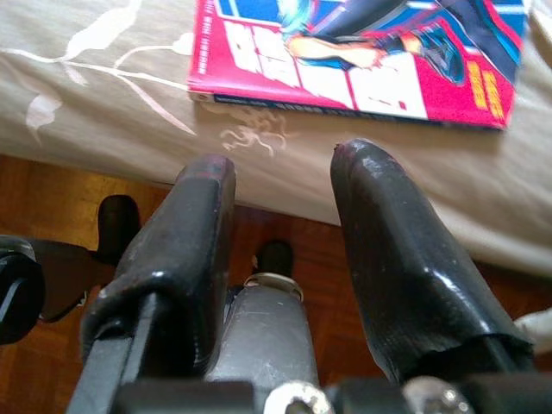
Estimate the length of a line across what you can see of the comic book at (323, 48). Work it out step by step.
Actual size ≈ 21.4 cm
Edge pixels: (195, 37), (518, 65)
Apparent size = √((518 − 195)² + (65 − 37)²) = 324 px
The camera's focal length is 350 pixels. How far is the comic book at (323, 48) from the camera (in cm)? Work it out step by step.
Distance from the camera = focal length × actual size / apparent size = 350 × 21.4 / 324 = 23.1 cm
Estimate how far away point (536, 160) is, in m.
0.227
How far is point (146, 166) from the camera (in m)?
0.268
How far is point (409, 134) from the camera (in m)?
0.233
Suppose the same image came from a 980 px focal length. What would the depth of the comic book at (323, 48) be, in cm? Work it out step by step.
Distance from the camera = focal length × actual size / apparent size = 980 × 21.4 / 324 = 64.7 cm
